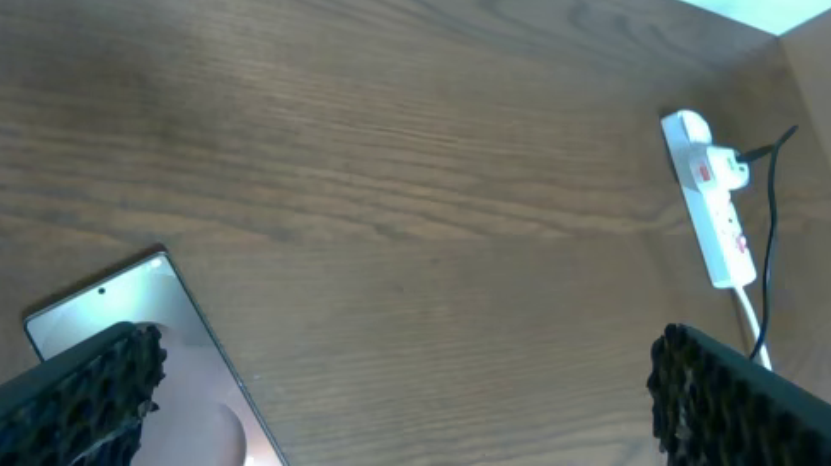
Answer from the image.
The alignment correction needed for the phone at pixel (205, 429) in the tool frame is 4.3 in to the left and 7.5 in down.
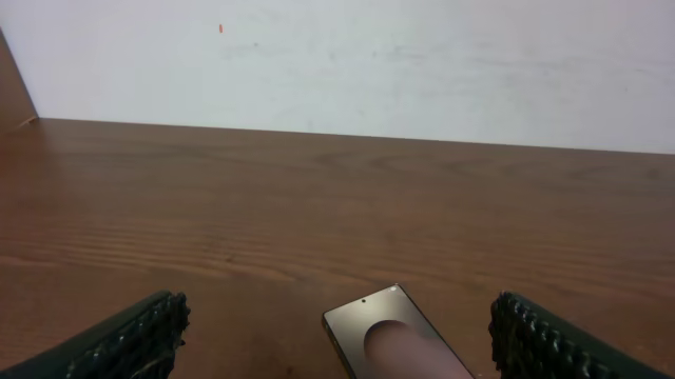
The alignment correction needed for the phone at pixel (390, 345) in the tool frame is 1.5 in to the right and 5.8 in down.
